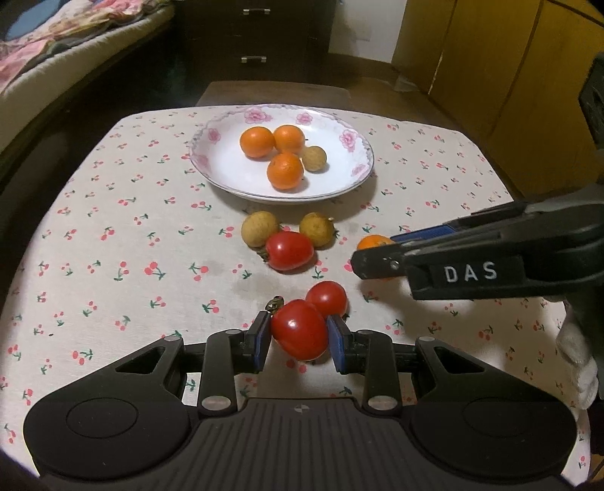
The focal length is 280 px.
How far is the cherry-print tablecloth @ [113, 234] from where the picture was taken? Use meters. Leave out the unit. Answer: 0.213
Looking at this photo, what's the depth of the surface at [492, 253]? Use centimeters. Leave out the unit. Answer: 7.6
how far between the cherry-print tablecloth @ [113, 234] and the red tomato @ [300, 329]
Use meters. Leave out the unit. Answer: 0.191
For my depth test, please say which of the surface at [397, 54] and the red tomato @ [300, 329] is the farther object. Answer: surface at [397, 54]
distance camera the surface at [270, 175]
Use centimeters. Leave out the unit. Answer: 24.7
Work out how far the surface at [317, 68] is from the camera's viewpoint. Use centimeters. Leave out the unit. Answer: 92.1
